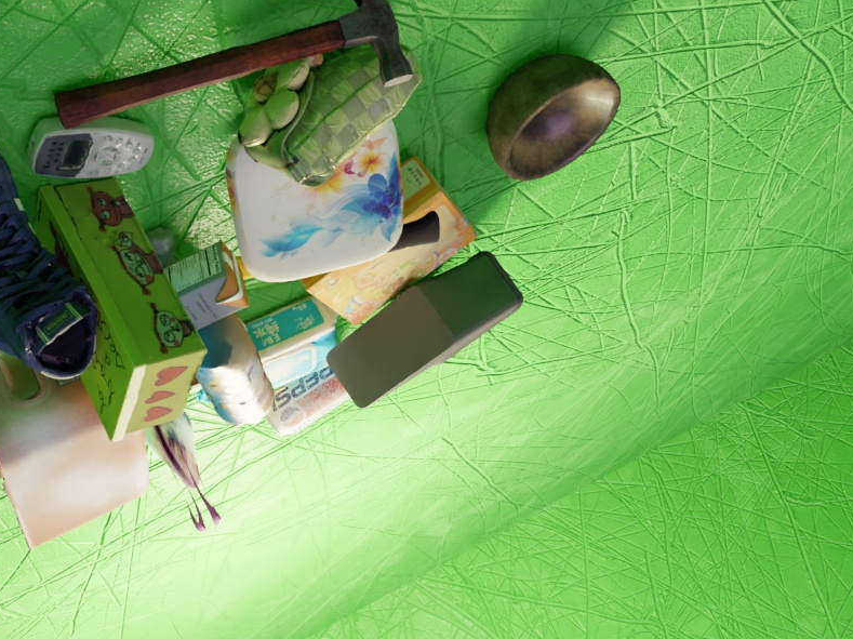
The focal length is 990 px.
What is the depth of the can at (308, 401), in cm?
144.5
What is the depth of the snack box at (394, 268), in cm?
120.3
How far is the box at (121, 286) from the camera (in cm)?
92.2
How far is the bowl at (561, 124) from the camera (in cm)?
116.4
